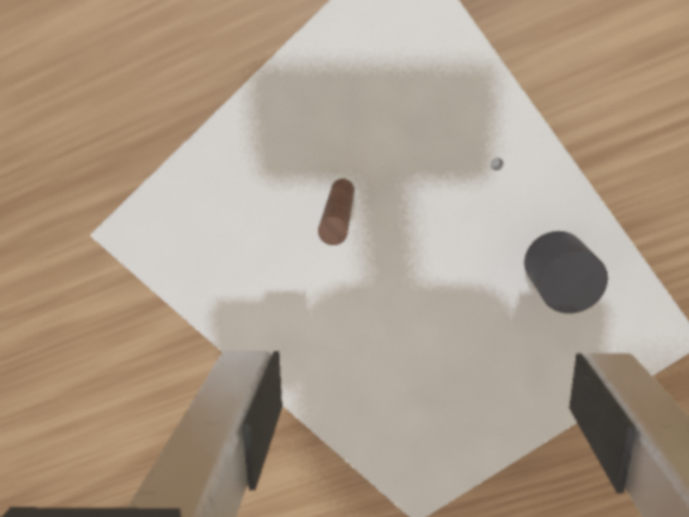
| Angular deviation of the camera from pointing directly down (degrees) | 22° |
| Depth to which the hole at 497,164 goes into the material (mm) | 6 mm |
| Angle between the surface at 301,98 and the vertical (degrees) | 90° |
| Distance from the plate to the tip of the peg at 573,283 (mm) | 19 mm |
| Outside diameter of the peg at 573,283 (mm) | 21 mm |
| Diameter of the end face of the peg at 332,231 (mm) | 8 mm |
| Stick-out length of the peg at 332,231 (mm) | 41 mm |
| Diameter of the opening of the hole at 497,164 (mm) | 4 mm |
